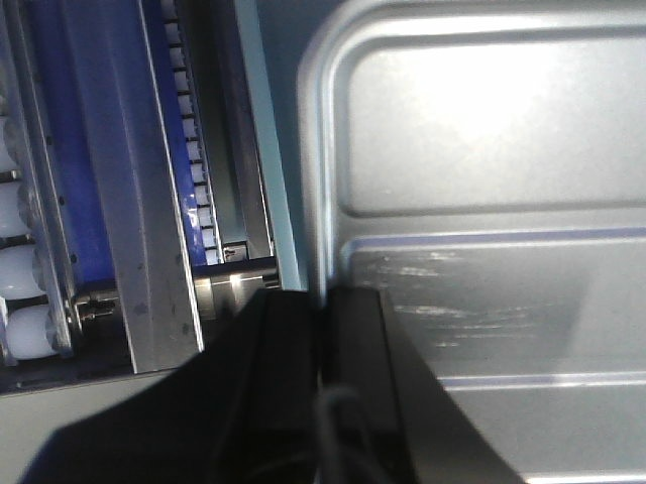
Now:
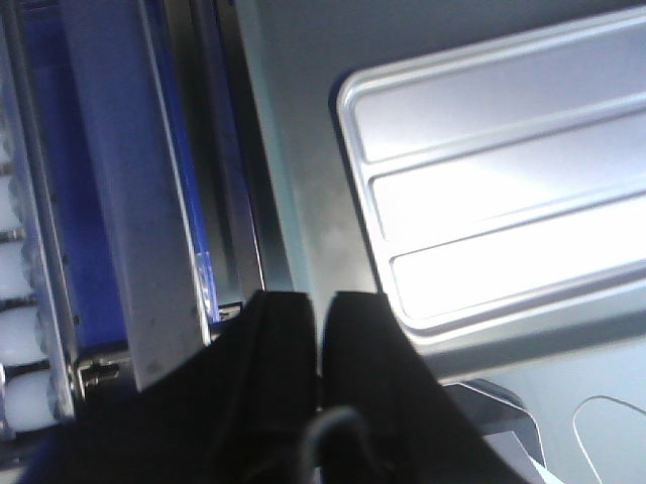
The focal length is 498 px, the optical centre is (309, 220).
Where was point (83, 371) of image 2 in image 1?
[80, 306]
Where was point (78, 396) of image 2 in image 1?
[75, 329]
